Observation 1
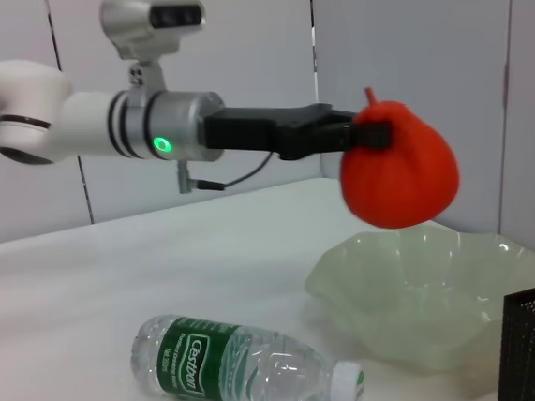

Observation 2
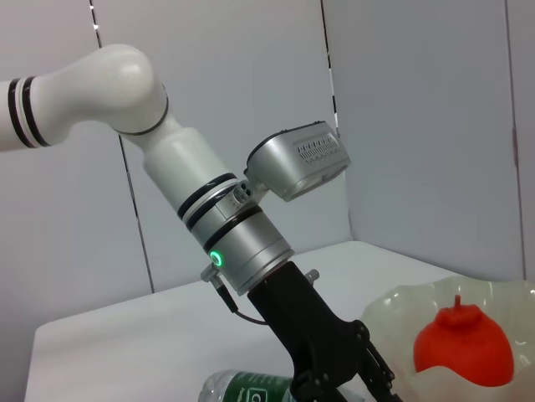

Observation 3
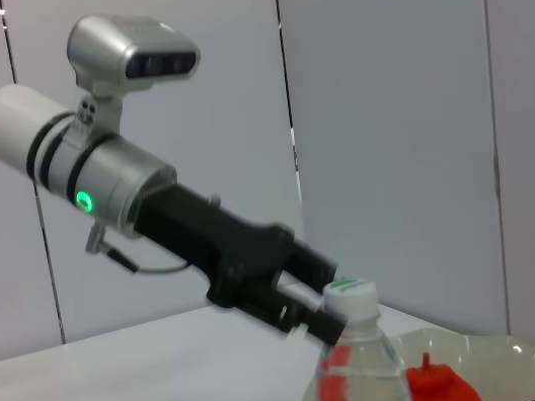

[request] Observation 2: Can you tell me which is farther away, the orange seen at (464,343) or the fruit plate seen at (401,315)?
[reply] The fruit plate
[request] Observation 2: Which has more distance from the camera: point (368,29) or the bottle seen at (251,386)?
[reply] Point (368,29)
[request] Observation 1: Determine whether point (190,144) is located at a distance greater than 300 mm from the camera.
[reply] Yes
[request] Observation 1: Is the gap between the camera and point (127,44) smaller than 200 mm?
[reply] No
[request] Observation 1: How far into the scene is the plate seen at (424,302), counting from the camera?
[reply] 557 mm
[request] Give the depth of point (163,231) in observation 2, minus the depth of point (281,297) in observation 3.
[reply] 525 mm
